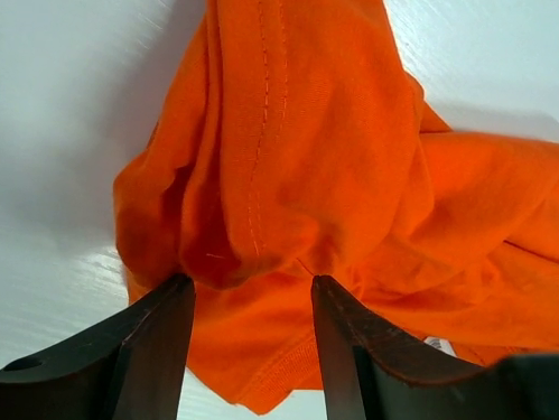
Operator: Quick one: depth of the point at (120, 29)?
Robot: 13.3 cm.
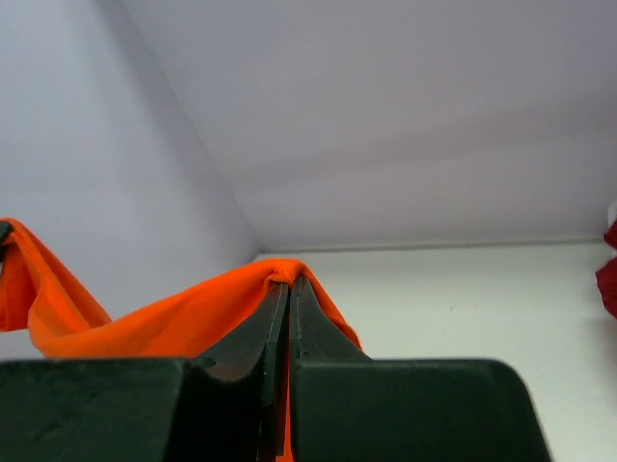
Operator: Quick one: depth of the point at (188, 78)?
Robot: 100.6 cm.
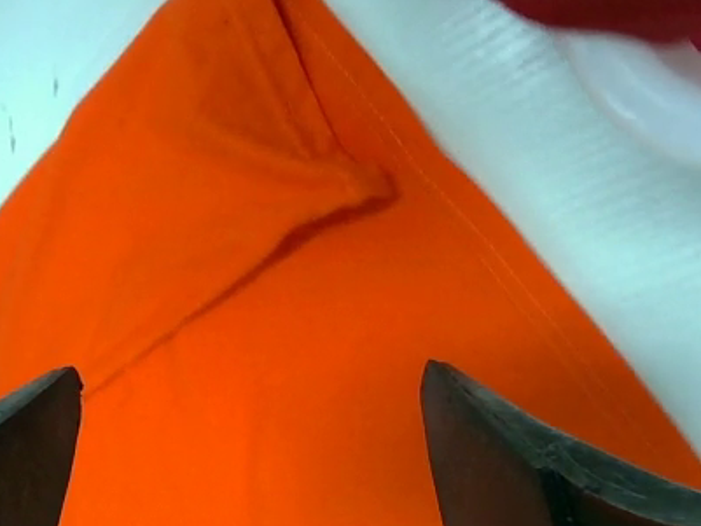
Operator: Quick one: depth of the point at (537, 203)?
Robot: 26.4 cm.
